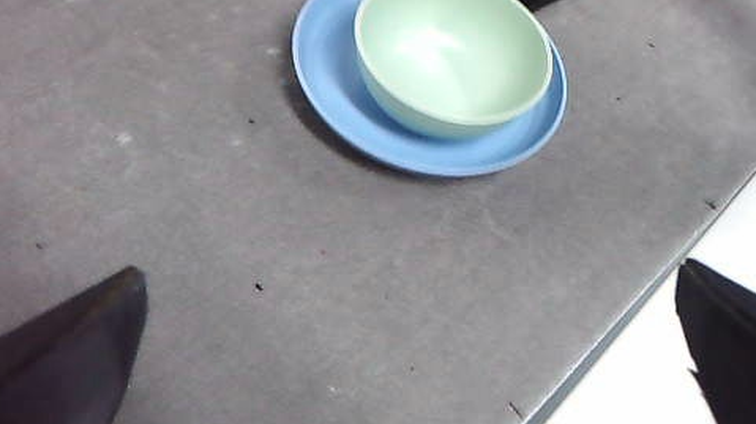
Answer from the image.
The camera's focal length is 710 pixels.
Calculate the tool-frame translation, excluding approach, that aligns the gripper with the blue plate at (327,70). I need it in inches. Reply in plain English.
To center the blue plate at (327,70) on the tool axis, the gripper moves 2.5 in to the left and 3.2 in down.
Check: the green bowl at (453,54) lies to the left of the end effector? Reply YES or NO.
NO
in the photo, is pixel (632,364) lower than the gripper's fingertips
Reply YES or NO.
YES.
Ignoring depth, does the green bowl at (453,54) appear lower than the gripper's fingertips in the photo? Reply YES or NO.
NO.
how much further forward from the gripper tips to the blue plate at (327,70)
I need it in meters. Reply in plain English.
The gripper's remaining advance to be level with the blue plate at (327,70) is 0.388 m.
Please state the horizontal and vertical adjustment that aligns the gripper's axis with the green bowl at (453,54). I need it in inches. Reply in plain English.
Aligning the claw with the green bowl at (453,54) in gripper coordinates takes 1.1 in to the right and 3.0 in down.
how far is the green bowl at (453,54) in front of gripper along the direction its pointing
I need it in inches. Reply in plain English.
The approach-axis offset between the TCP and the green bowl at (453,54) is 16.2 in.
